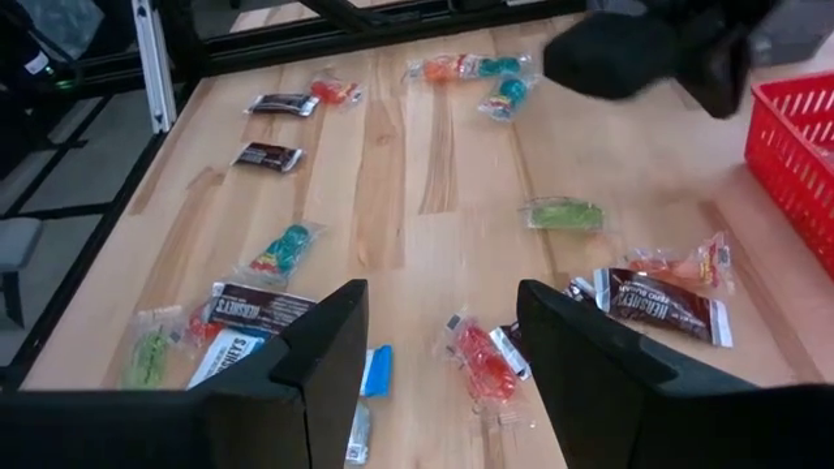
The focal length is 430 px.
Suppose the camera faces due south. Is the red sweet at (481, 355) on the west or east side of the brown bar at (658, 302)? east
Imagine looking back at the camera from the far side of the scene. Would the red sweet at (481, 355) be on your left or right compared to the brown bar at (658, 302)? right
